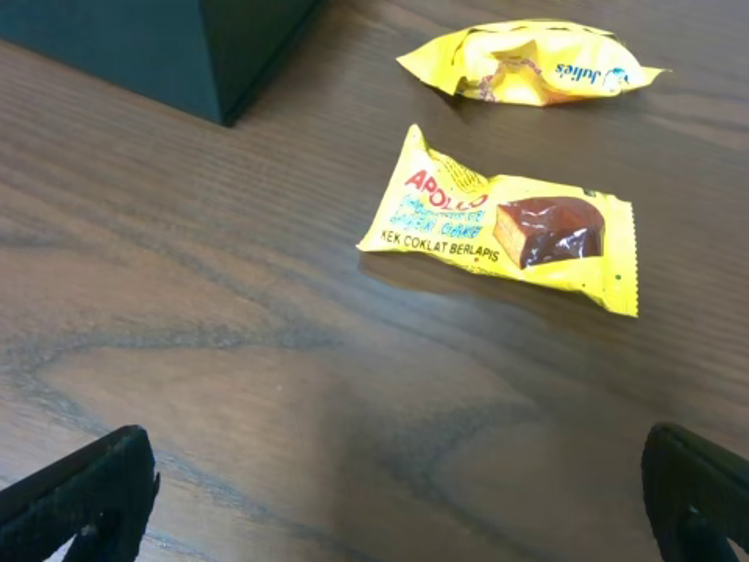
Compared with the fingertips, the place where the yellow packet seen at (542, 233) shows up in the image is higher.
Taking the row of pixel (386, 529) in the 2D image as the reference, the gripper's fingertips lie above it.
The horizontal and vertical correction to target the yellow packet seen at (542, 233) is 58 mm right and 6 mm up.
